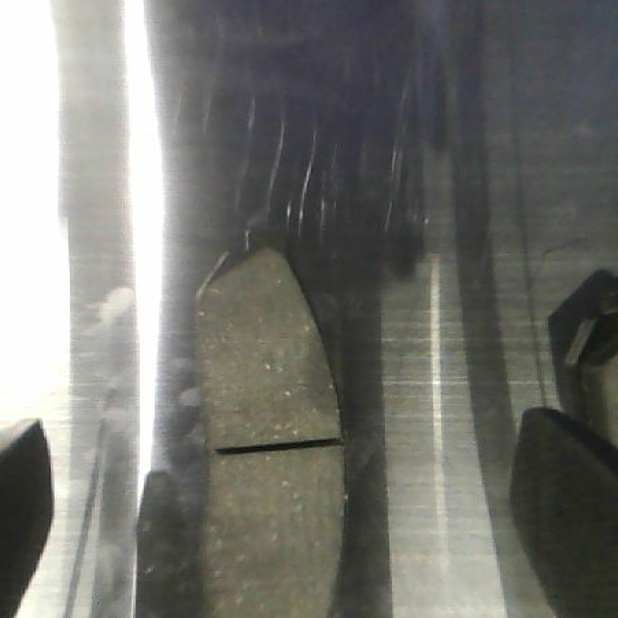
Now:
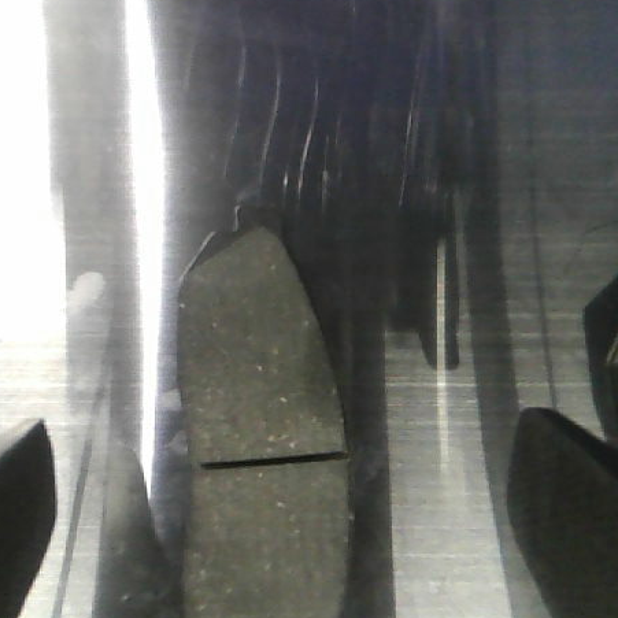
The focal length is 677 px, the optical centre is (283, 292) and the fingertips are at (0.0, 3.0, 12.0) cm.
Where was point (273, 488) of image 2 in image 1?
[279, 470]
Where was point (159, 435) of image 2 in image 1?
[179, 426]
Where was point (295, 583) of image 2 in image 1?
[298, 551]
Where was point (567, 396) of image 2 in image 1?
[533, 393]
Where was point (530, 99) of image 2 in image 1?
[496, 141]
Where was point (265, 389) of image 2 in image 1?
[272, 385]
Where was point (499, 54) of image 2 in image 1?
[469, 102]
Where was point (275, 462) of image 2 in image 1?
[281, 447]
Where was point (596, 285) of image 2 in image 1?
[557, 297]
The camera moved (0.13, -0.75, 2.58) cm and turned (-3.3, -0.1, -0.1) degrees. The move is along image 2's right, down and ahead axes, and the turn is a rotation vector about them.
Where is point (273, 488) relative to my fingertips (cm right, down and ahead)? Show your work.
Same point in image 1: (279, 470)
Lens distortion: small
Corrected for the turn = (279, 470) rotated by (3.3, 0.1, 0.1) degrees = (280, 429)
Disparity in y = 429 - 488 = -59 px
Pixels from centre = 429 - 292 = 137 px
Depth = (focal length * move down - pixels from centre * move ahead) / disparity = (677 * (-0.75) - 137 * 2.58) / (-59) = (-507.75 - 353.46) / (-59) = -861.21 / (-59) = 14.6 cm
Right of the camera = (x - centre x) * depth / focal length = (273 - 283) * 14.6 / 677 = -0.2 cm
Down from the camera = (y - centre y) * depth / focal length = (488 - 292) * 14.6 / 677 = 4.2 cm
From the fingertips = (right, down, depth) - fingertips = (-0.2, 4.2, 14.6) - (0.0, 3.0, 12.0) = (-0.2, 1.2, 2.6) cm
Between the fingers? no
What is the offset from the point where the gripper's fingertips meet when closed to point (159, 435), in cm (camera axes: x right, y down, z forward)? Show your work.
Same point in image 1: (179, 426)
Lens distortion: small
Corrected for the turn = (179, 426) rotated by (3.3, 0.1, 0.1) degrees = (181, 386)
Disparity in y = 386 - 435 = -49 px
Pixels from centre = 386 - 292 = 94 px
Depth = (focal length * move down - pixels from centre * move ahead) / disparity = (677 * (-0.75) - 94 * 2.58) / (-49) = (-507.75 - 242.52) / (-49) = -750.27 / (-49) = 15.3 cm
Right of the camera = (x - centre x) * depth / focal length = (159 - 283) * 15.3 / 677 = -2.8 cm
Down from the camera = (y - centre y) * depth / focal length = (435 - 292) * 15.3 / 677 = 3.2 cm
From the fingertips = (right, down, depth) - fingertips = (-2.8, 3.2, 15.3) - (0.0, 3.0, 12.0) = (-2.8, 0.2, 3.3) cm
Between the fingers? no
